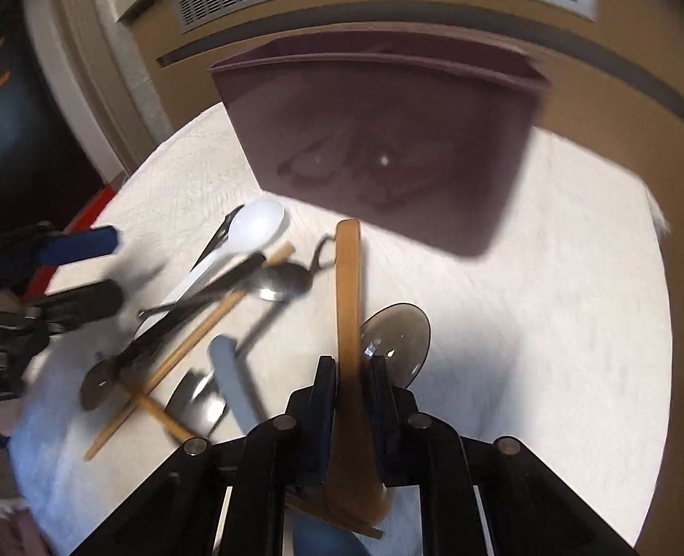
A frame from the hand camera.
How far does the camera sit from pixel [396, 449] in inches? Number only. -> 2.8
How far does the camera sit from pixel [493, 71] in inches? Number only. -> 2.9
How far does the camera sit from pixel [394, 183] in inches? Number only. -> 5.7
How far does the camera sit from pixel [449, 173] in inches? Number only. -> 4.8
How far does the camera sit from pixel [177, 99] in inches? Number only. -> 19.3
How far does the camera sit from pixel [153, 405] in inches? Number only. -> 5.0
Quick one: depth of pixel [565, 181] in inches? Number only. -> 6.9
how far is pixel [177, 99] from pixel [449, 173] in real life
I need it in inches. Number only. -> 25.9
